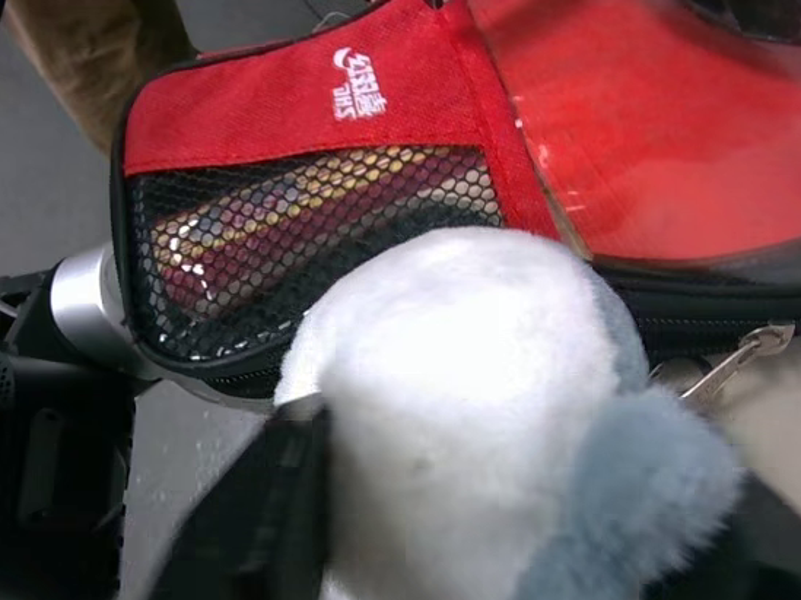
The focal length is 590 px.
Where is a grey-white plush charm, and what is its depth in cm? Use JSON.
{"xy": [517, 482], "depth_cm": 7.4}
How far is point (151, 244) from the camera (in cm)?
18.8
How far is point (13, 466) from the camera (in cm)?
22.2
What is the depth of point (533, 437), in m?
0.076
